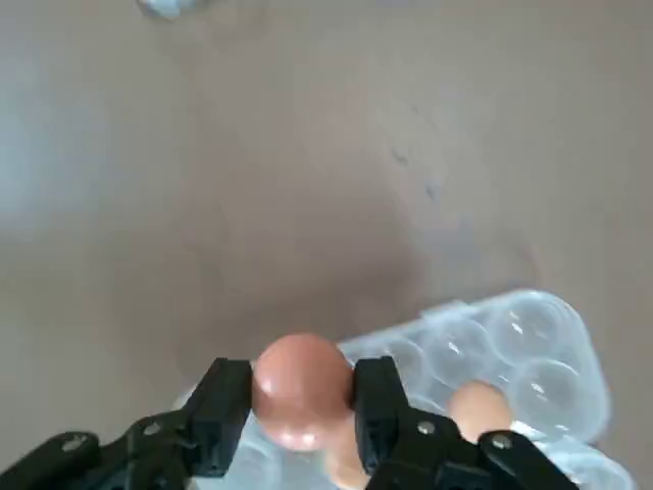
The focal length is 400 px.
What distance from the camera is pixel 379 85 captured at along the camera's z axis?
0.297 metres

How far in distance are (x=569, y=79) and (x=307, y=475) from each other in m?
0.356

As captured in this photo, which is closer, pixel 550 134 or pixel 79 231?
pixel 550 134

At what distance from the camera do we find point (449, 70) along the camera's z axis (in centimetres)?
28.8

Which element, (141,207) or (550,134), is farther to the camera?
(141,207)

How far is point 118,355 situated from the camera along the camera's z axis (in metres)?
0.355

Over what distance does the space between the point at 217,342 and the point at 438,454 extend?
0.278 metres

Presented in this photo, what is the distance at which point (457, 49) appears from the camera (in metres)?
0.286

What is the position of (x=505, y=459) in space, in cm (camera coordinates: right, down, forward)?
(3.8, 4.6, 8.5)

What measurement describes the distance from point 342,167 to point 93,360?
287 millimetres

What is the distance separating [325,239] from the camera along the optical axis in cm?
31.4

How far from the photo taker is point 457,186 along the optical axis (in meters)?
0.294

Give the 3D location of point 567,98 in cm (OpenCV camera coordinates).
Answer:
(16.8, -10.7, 27.6)

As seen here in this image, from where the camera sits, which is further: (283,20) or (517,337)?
(283,20)

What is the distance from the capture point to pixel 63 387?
369 mm

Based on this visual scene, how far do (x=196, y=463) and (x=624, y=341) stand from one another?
309 mm

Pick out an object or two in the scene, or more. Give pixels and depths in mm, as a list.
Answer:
- egg (301,386): 125 mm

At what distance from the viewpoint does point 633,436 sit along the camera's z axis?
0.289 m
